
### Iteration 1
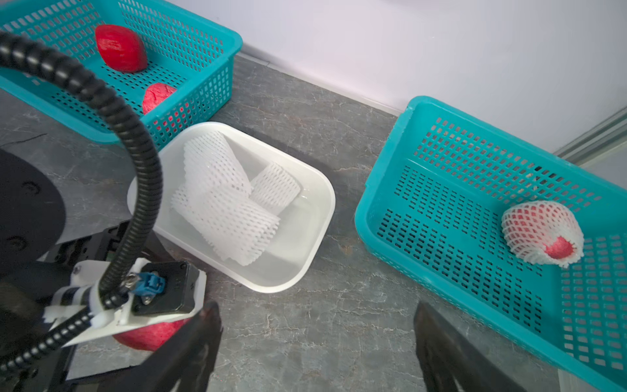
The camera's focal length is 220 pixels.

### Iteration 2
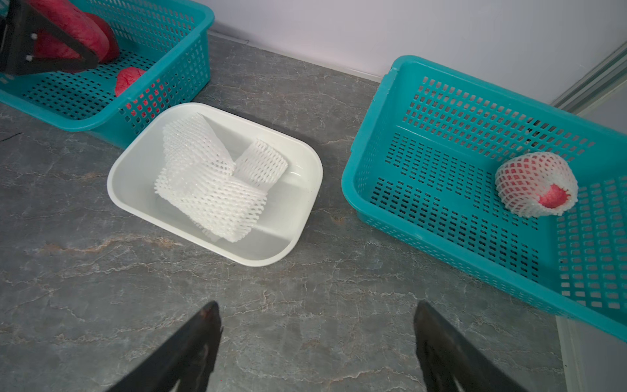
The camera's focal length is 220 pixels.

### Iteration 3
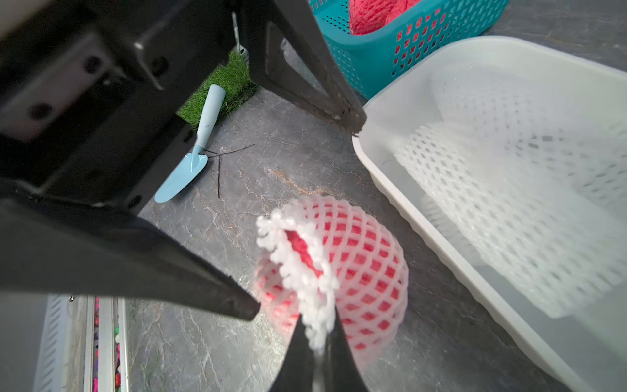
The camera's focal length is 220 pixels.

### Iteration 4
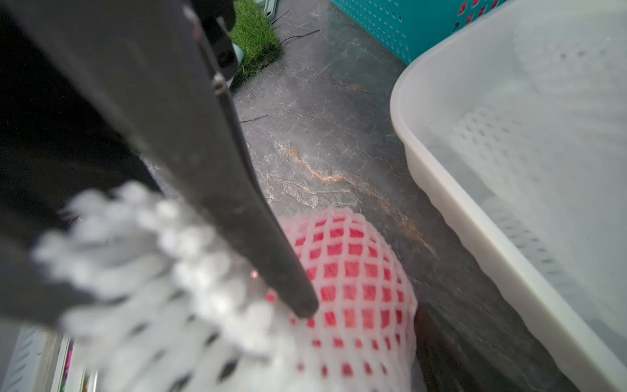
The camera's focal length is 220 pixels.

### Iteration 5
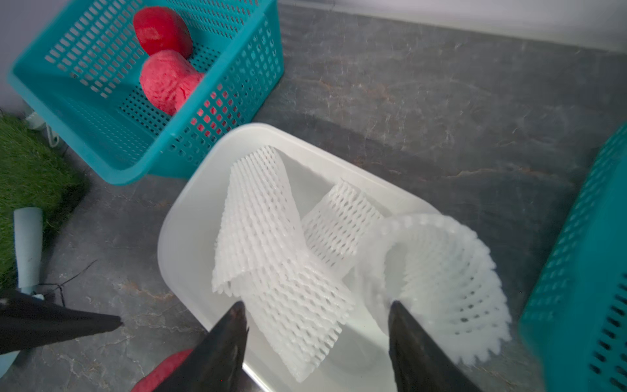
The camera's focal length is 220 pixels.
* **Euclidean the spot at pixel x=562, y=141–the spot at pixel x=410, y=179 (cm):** 14.3
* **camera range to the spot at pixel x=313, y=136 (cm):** 27.9
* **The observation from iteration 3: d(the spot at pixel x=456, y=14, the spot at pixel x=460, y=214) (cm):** 19.7
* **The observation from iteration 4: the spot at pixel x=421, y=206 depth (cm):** 16.7
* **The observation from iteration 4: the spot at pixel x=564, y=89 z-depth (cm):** 16.1
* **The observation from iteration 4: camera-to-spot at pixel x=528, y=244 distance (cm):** 13.2
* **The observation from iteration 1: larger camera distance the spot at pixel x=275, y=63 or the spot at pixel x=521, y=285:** spot at pixel x=275, y=63
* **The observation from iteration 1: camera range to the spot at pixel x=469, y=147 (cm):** 35.8
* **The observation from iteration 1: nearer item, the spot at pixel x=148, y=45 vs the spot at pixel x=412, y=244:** spot at pixel x=412, y=244
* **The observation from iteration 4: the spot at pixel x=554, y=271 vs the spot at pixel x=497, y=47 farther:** spot at pixel x=497, y=47
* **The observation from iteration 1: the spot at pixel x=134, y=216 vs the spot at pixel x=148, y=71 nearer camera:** spot at pixel x=134, y=216
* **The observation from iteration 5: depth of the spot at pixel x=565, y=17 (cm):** 23.7
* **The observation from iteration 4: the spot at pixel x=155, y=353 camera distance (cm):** 3.3
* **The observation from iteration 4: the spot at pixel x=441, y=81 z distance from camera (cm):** 15.2
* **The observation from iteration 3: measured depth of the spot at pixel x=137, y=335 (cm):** 25.2
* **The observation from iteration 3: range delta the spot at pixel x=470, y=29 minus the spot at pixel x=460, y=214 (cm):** 11.1
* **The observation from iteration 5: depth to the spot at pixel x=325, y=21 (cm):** 33.6
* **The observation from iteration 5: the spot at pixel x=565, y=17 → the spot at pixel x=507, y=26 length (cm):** 4.8
